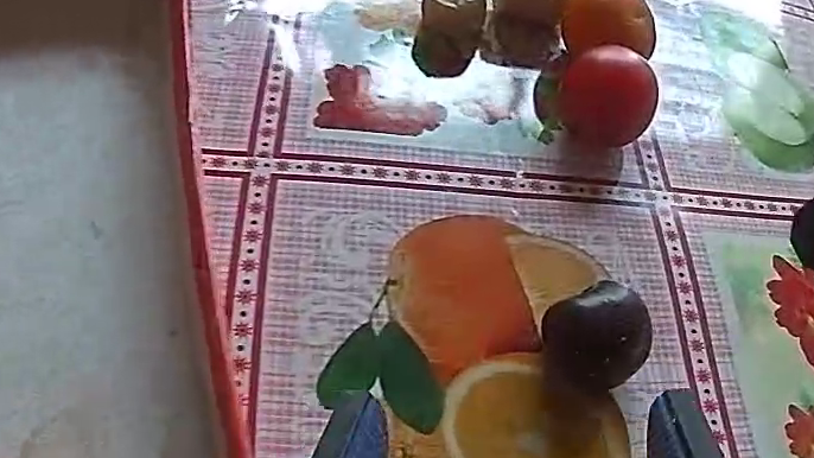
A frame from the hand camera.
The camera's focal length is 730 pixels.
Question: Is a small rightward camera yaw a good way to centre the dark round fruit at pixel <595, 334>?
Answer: yes

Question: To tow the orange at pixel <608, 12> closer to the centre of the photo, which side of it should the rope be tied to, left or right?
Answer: left

